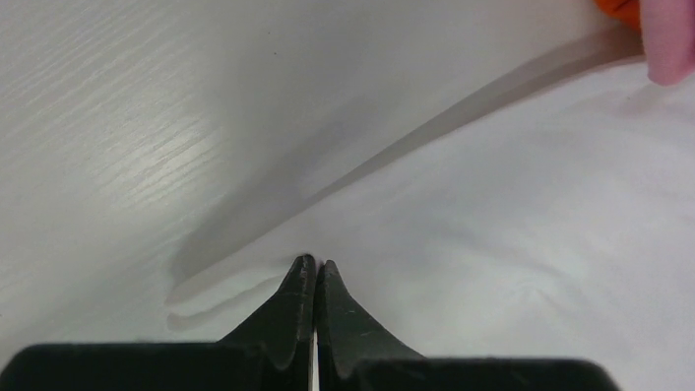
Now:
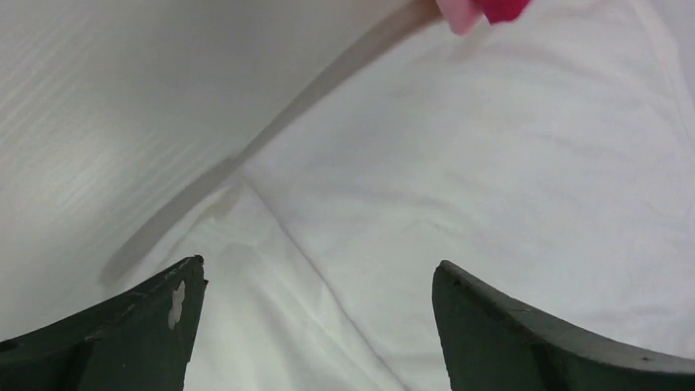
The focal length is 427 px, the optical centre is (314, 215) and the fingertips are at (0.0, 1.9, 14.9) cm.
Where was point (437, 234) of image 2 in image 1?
[543, 305]
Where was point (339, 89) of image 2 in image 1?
[485, 119]
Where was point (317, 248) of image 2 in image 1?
[405, 294]
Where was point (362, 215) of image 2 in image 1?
[466, 266]
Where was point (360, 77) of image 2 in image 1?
[513, 110]
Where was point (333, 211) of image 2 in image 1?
[434, 254]
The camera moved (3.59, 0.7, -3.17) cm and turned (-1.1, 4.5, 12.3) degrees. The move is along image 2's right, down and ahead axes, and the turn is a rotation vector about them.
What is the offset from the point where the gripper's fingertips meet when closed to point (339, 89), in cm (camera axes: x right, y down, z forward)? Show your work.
Same point in image 1: (485, 119)
Lens distortion: small
With the camera's turn undone = (485, 119) rotated by (1.1, -4.5, -12.3) degrees = (424, 83)
Parallax in x = 424 - 339 = 85 px
Pixels from centre = 424 - 314 = 110 px
Depth = (focal length × move right - pixels from centre × move ahead) / parallax = (427 × 3.59 - 110 × (-3.17)) / 85 = (1532.93 - (-348.7)) / 85 = 1881.63 / 85 = 22.1 cm
Right of the camera = (x - centre x) × depth / focal length = (339 - 314) × 22.1 / 427 = 1.3 cm
Down from the camera = (y - centre y) × depth / focal length = (89 - 215) × 22.1 / 427 = -6.5 cm
Offset = (right, down, depth) - fingertips = (1.3, -6.5, 22.1) - (0.0, 1.9, 14.9) = (1.3, -8.4, 7.2) cm
Between the fingers? no
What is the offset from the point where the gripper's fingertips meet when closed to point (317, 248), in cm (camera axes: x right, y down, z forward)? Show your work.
Same point in image 1: (405, 294)
Lens distortion: small
With the camera's turn undone = (405, 294) rotated by (1.1, -4.5, -12.3) degrees = (384, 267)
Parallax in x = 384 - 317 = 67 px
Pixels from centre = 384 - 314 = 70 px
Depth = (focal length × move right - pixels from centre × move ahead) / parallax = (427 × 3.59 - 70 × (-3.17)) / 67 = (1532.93 - (-221.9)) / 67 = 1754.83 / 67 = 26.2 cm
Right of the camera = (x - centre x) × depth / focal length = (317 - 314) × 26.2 / 427 = 0.2 cm
Down from the camera = (y - centre y) × depth / focal length = (248 - 215) × 26.2 / 427 = 2.0 cm
Offset = (right, down, depth) - fingertips = (0.2, 2.0, 26.2) - (0.0, 1.9, 14.9) = (0.2, 0.1, 11.3) cm
Between the fingers? no
